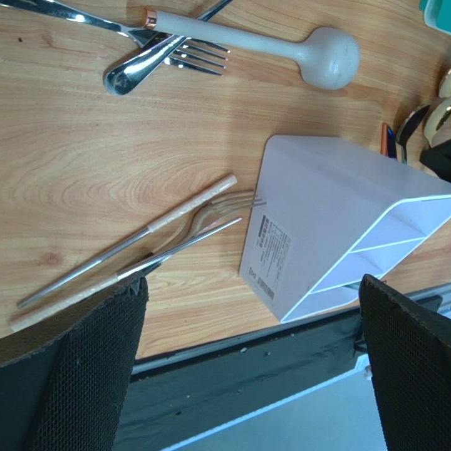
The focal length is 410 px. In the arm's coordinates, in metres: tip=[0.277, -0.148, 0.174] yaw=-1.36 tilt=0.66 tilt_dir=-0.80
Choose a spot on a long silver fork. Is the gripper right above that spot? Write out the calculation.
Long silver fork: pixel (140, 38)
Where the gripper would land: (114, 147)
Offset right in the image ~ 0.025 m
Offset up in the image ~ 0.065 m
Image right, in the arm's axes = (cos(yaw), sin(yaw)) = (cos(-1.36), sin(-1.36)) = (0.209, -0.978)
Image up, in the arm's axes = (-sin(yaw), cos(yaw)) = (0.978, 0.209)
Move = offset right * image right + offset up * image up = 0.025 * (0.209, -0.978) + 0.065 * (0.978, 0.209) = (0.069, -0.011) m
Target = tip + move = (0.277, -0.148) + (0.069, -0.011) = (0.346, -0.159) m
Length of the move = sqrt(0.069**2 + (-0.011)**2) = 0.070 m
Lined up (within 0.02 m)? 0.070 >= 0.02, so no
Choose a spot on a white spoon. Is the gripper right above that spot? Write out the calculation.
White spoon: pixel (324, 55)
Where the gripper would land: (114, 147)
Offset right in the image ~ 0.157 m
Offset up in the image ~ 0.048 m
Image right, in the arm's axes = (cos(yaw), sin(yaw)) = (cos(-1.36), sin(-1.36)) = (0.209, -0.978)
Image up, in the arm's axes = (-sin(yaw), cos(yaw)) = (0.978, 0.209)
Move = offset right * image right + offset up * image up = 0.157 * (0.209, -0.978) + 0.048 * (0.978, 0.209) = (0.080, -0.144) m
Target = tip + move = (0.277, -0.148) + (0.080, -0.144) = (0.357, -0.292) m
Length of the move = sqrt(0.080**2 + (-0.144)**2) = 0.165 m
Lined up (within 0.02 m)? 0.165 >= 0.02, so no
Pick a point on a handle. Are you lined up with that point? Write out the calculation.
Handle: pixel (230, 180)
Where the gripper would land: (114, 147)
Offset right in the image ~ 0.084 m
Offset up in the image ~ -0.043 m
Image right, in the arm's axes = (cos(yaw), sin(yaw)) = (cos(-1.36), sin(-1.36)) = (0.209, -0.978)
Image up, in the arm's axes = (-sin(yaw), cos(yaw)) = (0.978, 0.209)
Move = offset right * image right + offset up * image up = 0.084 * (0.209, -0.978) + (-0.043) * (0.978, 0.209) = (-0.024, -0.091) m
Target = tip + move = (0.277, -0.148) + (-0.024, -0.091) = (0.253, -0.239) m
Length of the move = sqrt((-0.024)**2 + (-0.091)**2) = 0.094 m
Lined up (within 0.02 m)? 0.094 >= 0.02, so no
